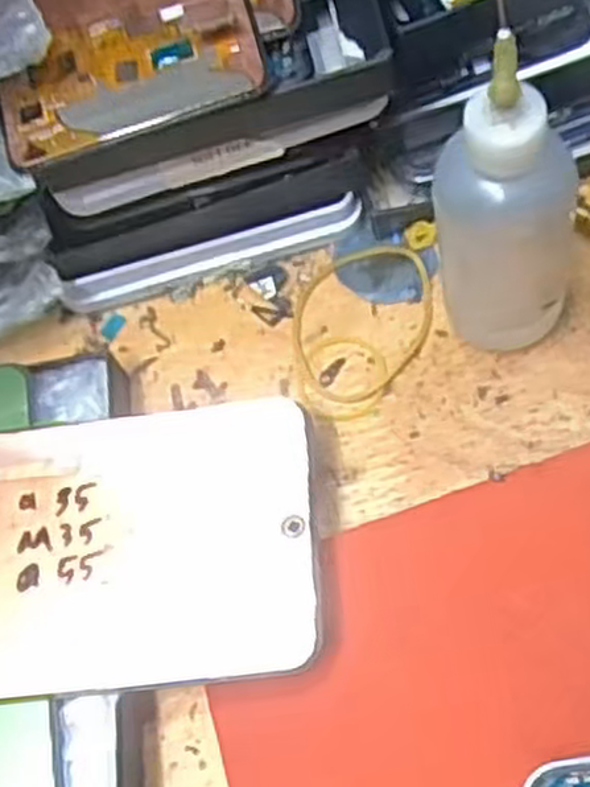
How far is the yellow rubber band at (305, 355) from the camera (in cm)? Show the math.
Opposite edges: (363, 249), (362, 416)
True span ≈ 5.1 cm
Span in the image = √((363 - 362)² + (416 - 249)²) = 167 px
Focal length ≈ 950 px
Depth = focal length · true span / span in the image = 950 · 5.1 / 167 = 29.0 cm
